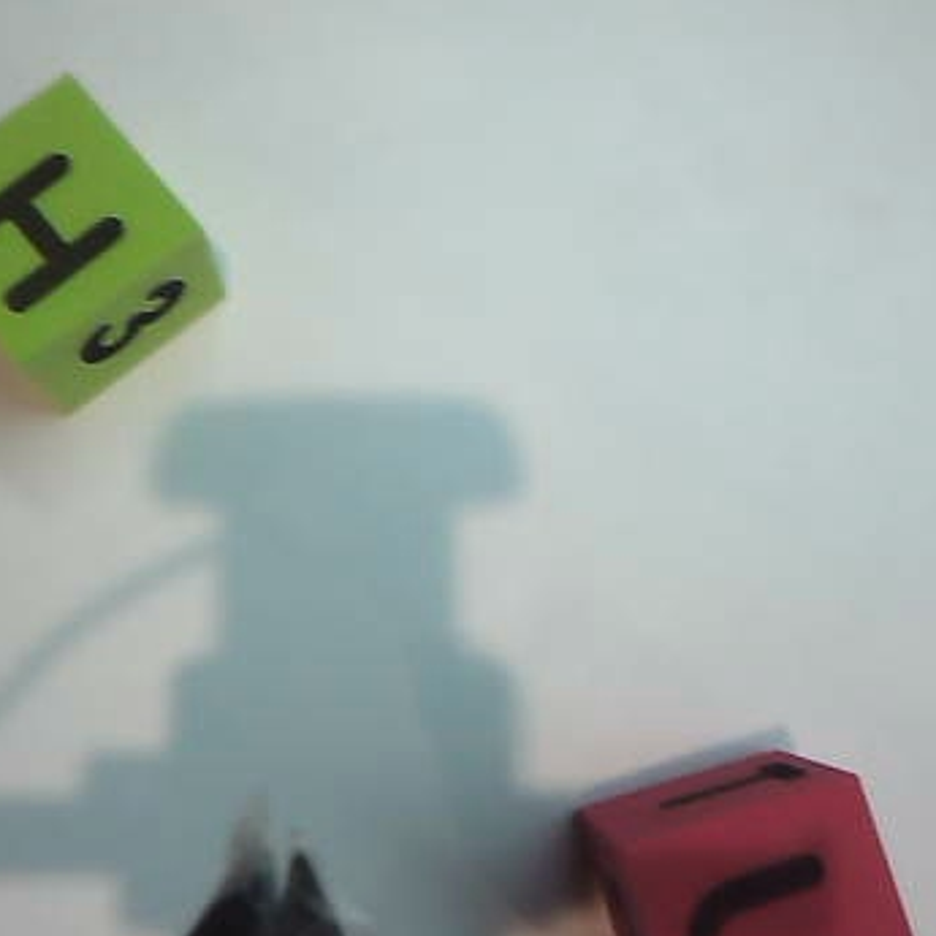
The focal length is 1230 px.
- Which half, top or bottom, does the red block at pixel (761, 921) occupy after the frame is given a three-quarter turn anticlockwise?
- Bottom.
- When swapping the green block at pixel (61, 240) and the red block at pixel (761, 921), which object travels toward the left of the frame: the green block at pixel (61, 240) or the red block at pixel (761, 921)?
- The red block.
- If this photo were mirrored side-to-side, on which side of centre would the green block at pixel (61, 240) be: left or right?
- Right.
